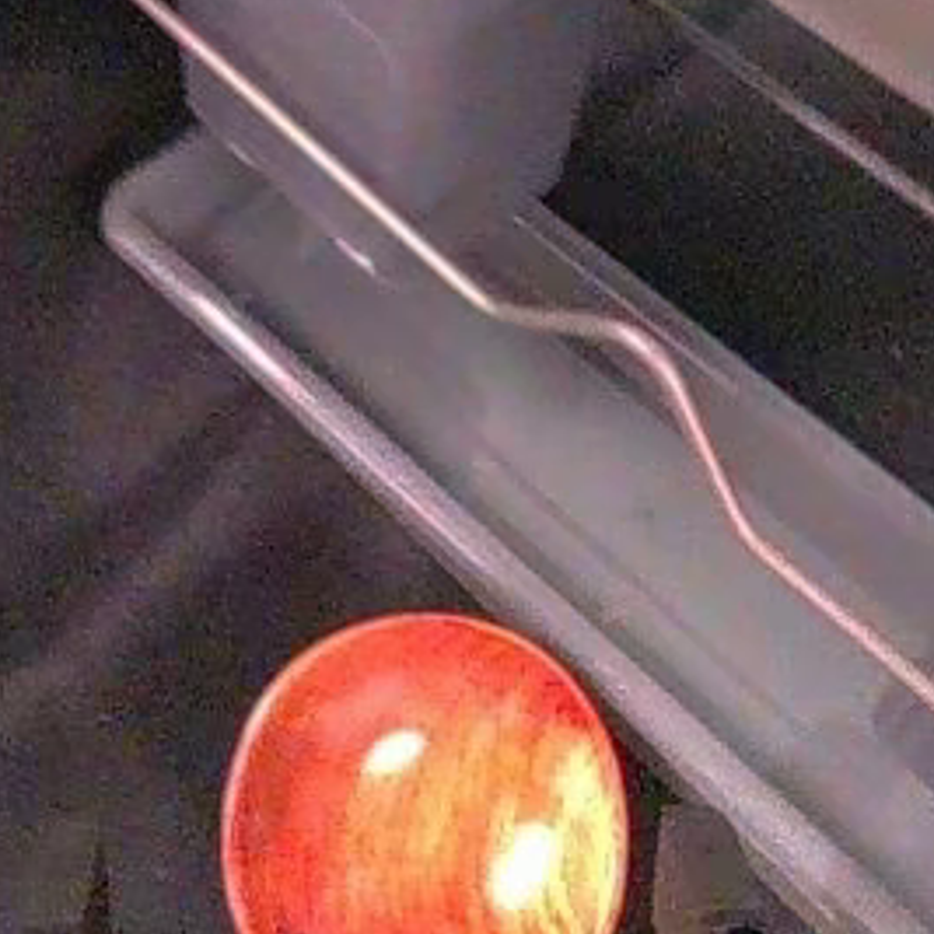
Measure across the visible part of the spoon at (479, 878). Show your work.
Real size ≈ 5.9 cm
Endpoints: (225, 878), (624, 878)
Size in pixels = 624 − 225 = 399 px
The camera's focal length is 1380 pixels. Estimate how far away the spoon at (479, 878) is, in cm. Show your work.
Distance = focal length × real size / size in pixels = 1380 × 5.9 / 399 = 20.4 cm
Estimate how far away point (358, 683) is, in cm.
21.5
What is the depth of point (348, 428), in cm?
24.4
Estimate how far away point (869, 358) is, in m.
0.283
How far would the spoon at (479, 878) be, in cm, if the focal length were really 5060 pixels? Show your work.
Distance = focal length × real size / size in pixels = 5060 × 5.9 / 399 = 74.8 cm
